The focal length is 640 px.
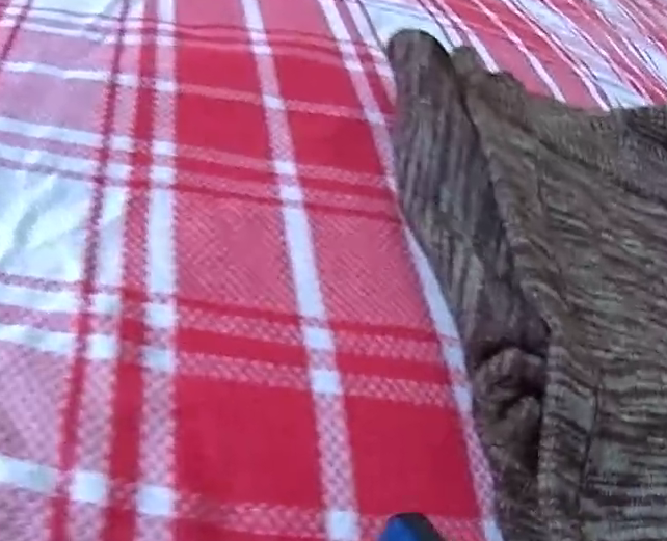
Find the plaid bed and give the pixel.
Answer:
(33,255)

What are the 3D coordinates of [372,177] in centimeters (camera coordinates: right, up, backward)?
(1.5, 3.2, -22.4)

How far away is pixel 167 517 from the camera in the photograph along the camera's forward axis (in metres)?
0.120

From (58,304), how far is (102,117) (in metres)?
0.086

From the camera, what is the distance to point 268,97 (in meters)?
0.241

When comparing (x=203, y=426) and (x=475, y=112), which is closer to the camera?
(x=203, y=426)

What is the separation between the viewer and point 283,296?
0.174 meters

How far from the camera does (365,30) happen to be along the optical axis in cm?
30.3

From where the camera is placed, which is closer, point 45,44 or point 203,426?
point 203,426

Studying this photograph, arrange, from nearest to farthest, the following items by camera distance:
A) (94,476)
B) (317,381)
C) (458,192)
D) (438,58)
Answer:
(94,476) < (317,381) < (458,192) < (438,58)

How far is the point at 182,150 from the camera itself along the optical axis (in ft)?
0.676

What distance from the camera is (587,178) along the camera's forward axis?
10.17 inches

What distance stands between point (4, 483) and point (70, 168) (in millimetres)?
107

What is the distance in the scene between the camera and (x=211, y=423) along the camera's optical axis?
140mm

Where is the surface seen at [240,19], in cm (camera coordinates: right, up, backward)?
(-3.7, 11.9, -28.4)

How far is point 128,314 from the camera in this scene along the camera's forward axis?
15.3cm

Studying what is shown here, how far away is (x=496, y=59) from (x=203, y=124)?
0.621 feet

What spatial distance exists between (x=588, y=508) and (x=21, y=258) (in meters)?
0.166
